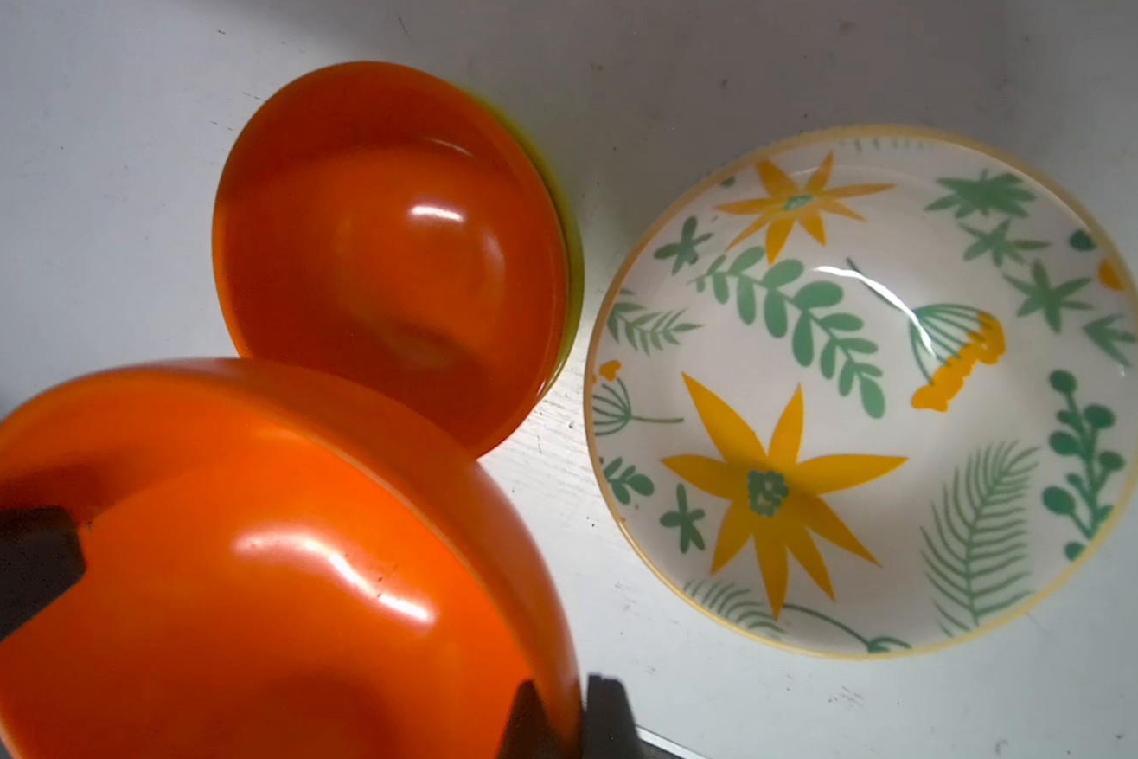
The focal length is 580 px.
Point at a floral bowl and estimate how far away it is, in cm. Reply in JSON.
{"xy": [867, 395], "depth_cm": 17.8}
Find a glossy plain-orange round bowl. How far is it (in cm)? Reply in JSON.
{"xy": [250, 702], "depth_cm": 11.9}
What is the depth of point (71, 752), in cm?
10.4
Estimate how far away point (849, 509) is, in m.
0.18
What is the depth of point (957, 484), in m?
0.16
